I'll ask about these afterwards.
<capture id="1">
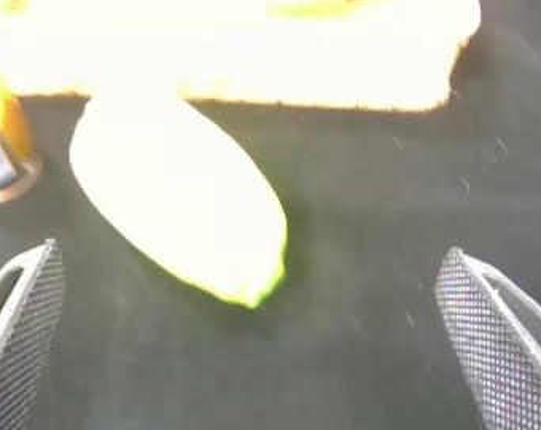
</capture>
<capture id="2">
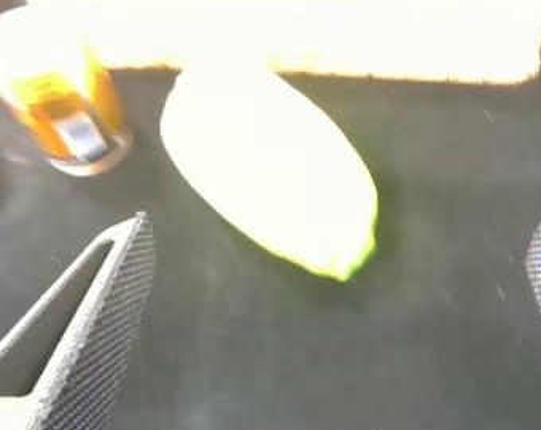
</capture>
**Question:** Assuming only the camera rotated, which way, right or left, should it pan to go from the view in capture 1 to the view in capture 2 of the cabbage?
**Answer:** left

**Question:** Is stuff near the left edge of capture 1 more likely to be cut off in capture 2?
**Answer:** no

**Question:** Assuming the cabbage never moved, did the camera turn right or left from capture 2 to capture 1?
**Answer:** right

